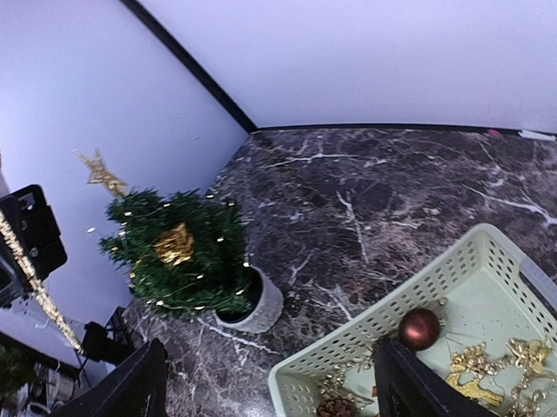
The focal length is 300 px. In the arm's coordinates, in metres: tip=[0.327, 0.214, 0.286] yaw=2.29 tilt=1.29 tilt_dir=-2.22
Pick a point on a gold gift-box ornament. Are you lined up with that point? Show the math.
Gold gift-box ornament: pixel (172, 247)
Where the gripper would land, going straight down: (414, 402)
Offset right in the picture: about -0.162 m
Offset up in the picture: about 0.153 m
Picture right, in the arm's axes = (cos(yaw), sin(yaw)) = (cos(2.29), sin(2.29)) = (-0.659, 0.752)
Picture up, in the arm's axes = (-sin(yaw), cos(yaw)) = (-0.752, -0.659)
Move = offset right * picture right + offset up * picture up = -0.162 * (-0.659, 0.752) + 0.153 * (-0.752, -0.659) = (-0.008, -0.223) m
New position = tip + move = (0.327, 0.214) + (-0.008, -0.223) = (0.319, -0.009) m
Distance to move = sqrt((-0.008)^2 + (-0.223)^2) = 0.223 m
Lined up (within 0.02 m)? 0.223 >= 0.02, so no
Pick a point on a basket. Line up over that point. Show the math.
Basket: pixel (492, 307)
Where the gripper would land, going straight down: (414, 402)
Offset right in the picture: about 0.115 m
Offset up in the picture: about 0.076 m
Picture right, in the arm's axes = (cos(yaw), sin(yaw)) = (cos(2.29), sin(2.29)) = (-0.659, 0.752)
Picture up, in the arm's axes = (-sin(yaw), cos(yaw)) = (-0.752, -0.659)
Move = offset right * picture right + offset up * picture up = 0.115 * (-0.659, 0.752) + 0.076 * (-0.752, -0.659) = (-0.133, 0.036) m
New position = tip + move = (0.327, 0.214) + (-0.133, 0.036) = (0.194, 0.250) m
Distance to move = sqrt((-0.133)^2 + 0.036^2) = 0.138 m
Already lined up (within 0.02 m)? 0.138 >= 0.02, so no
